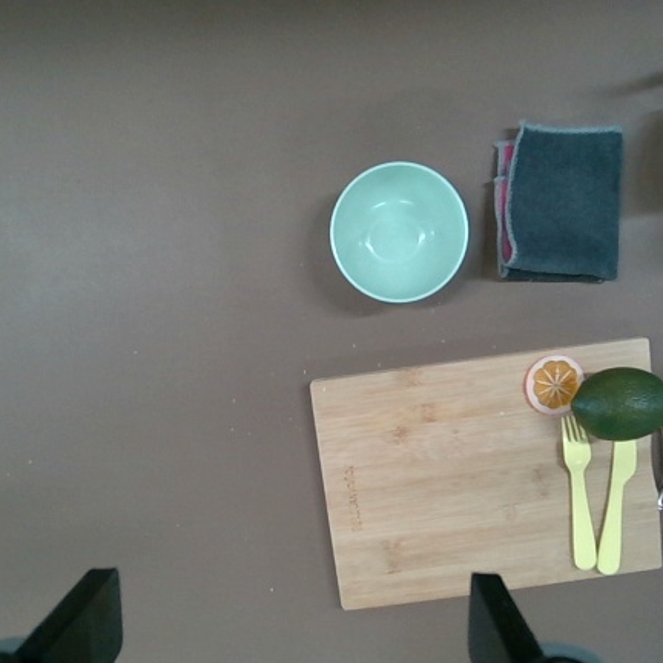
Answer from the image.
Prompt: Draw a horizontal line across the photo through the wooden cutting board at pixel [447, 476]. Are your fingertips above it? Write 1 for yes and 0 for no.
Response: 0.

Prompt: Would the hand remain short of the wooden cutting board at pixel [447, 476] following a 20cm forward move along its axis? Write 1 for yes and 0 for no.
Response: 1

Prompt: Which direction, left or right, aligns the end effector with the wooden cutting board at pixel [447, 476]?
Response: From what I can see, right.

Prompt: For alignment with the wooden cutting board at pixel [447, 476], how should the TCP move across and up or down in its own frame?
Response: Move the gripper 12.1cm right and 9.4cm down.

